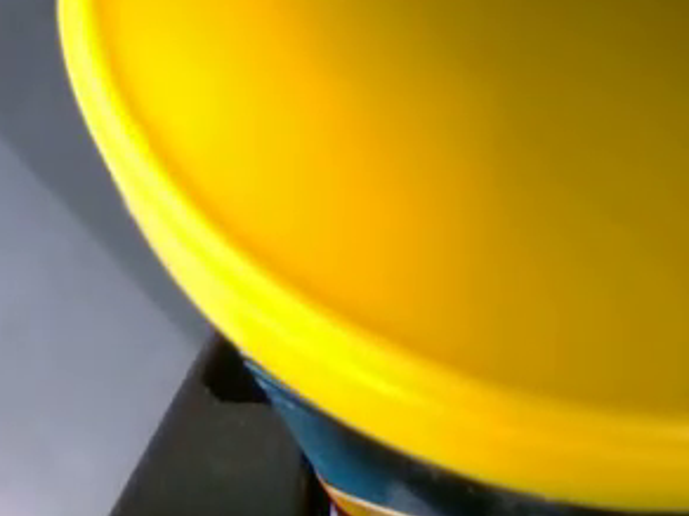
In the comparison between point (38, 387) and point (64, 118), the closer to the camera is point (38, 387).
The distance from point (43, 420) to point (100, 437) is 0.020 m.
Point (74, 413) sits 0.264 m from the camera.
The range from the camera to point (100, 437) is 0.260 m.
